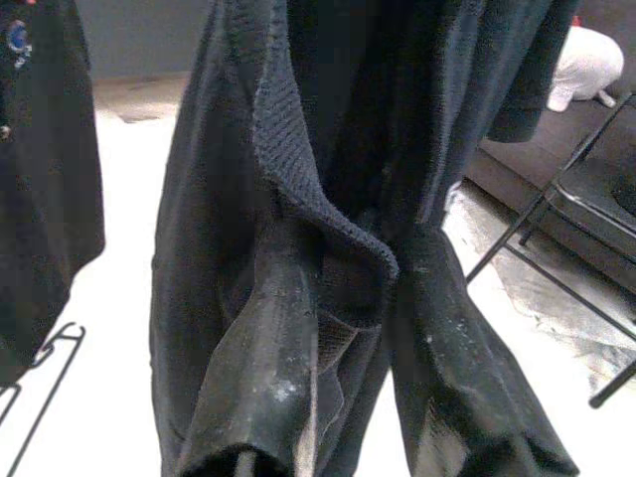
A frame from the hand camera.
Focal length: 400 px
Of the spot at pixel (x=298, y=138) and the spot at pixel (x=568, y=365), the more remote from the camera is the spot at pixel (x=568, y=365).
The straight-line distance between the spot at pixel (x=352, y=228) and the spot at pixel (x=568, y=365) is 118 cm.
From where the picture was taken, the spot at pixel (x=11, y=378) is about 68 cm away.
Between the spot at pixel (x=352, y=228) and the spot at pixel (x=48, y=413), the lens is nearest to the spot at pixel (x=352, y=228).
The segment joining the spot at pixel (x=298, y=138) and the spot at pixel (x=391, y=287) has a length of 3 cm.
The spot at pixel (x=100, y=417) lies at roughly 69 cm from the camera.
